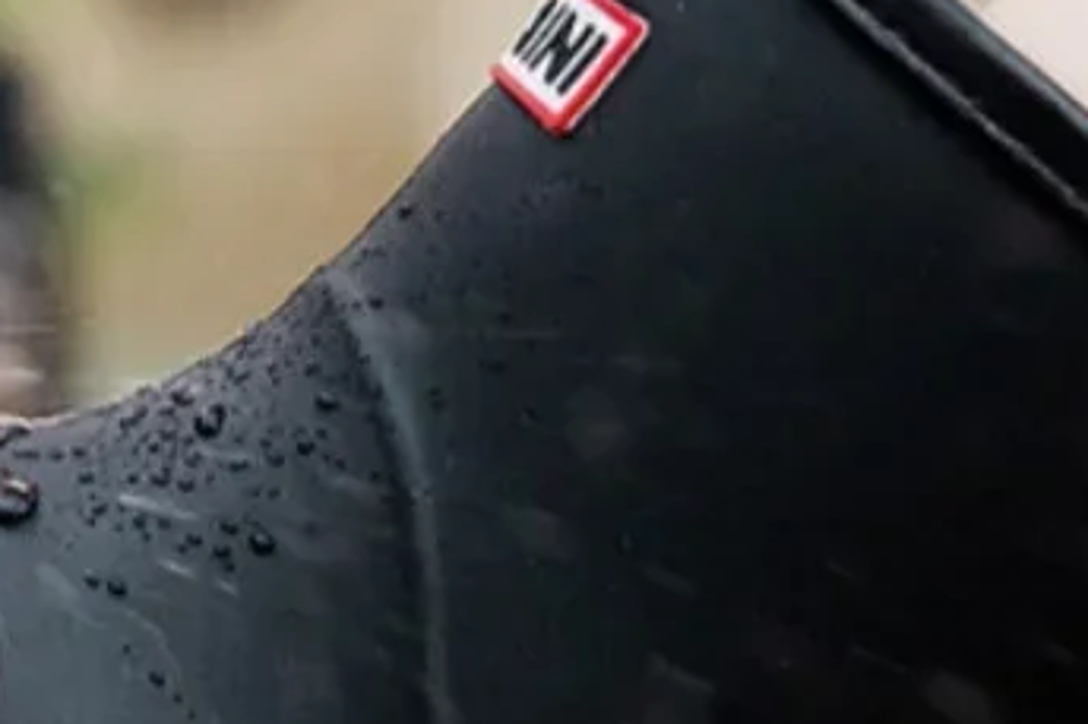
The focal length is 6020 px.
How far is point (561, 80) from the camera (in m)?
0.88
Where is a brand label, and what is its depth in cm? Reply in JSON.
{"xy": [570, 52], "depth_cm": 87.6}
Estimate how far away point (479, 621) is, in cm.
88.3
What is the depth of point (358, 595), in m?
0.89
